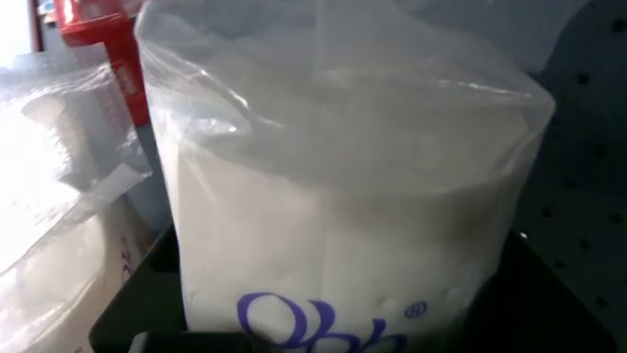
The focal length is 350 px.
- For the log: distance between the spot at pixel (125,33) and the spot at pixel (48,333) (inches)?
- around 12.3 inches
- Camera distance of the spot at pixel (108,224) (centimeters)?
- around 14.6 centimeters
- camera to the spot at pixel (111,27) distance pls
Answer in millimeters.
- around 332 millimeters
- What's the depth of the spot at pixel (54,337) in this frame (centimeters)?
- around 11.7 centimeters
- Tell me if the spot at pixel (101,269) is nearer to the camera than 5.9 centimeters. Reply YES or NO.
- NO
